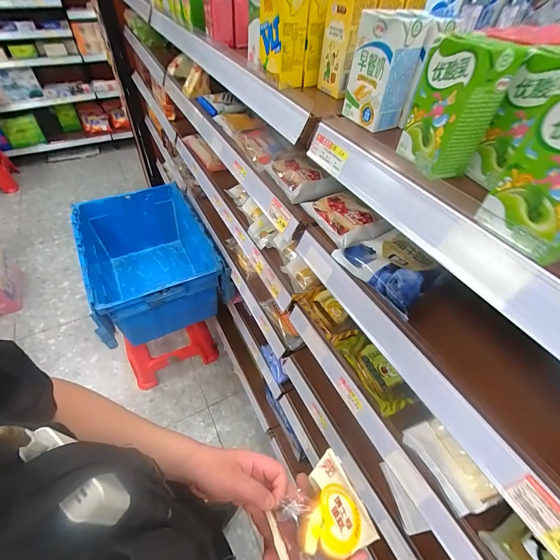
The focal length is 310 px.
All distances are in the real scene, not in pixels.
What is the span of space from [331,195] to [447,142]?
0.901 feet

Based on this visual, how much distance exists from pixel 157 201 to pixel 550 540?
1.555 metres

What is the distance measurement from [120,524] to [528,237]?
38.5cm

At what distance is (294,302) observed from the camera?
0.686 meters

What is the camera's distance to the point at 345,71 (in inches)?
16.76

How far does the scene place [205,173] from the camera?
1095mm

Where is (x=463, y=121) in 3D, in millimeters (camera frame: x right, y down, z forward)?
(157, -135, 266)

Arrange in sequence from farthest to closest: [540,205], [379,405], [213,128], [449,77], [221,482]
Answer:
[213,128]
[379,405]
[221,482]
[449,77]
[540,205]

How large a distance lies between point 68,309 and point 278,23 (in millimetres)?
2063

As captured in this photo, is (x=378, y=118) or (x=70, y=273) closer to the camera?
(x=378, y=118)

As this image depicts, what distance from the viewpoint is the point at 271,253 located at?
785mm

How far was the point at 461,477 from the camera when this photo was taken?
16.64 inches

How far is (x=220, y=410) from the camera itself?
1487 millimetres

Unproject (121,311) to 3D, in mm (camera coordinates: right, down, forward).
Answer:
(-493, 99, 964)

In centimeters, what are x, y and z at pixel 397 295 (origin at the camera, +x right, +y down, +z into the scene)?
(15.1, 1.9, 39.9)

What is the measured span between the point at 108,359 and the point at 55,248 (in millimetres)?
1174

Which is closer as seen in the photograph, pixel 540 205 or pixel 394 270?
pixel 540 205

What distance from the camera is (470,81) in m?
0.247

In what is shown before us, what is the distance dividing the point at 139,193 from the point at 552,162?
1479 millimetres

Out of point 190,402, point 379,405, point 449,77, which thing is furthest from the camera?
point 190,402

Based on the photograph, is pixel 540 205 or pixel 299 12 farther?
pixel 299 12

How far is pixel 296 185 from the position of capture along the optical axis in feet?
1.867

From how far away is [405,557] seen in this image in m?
0.596
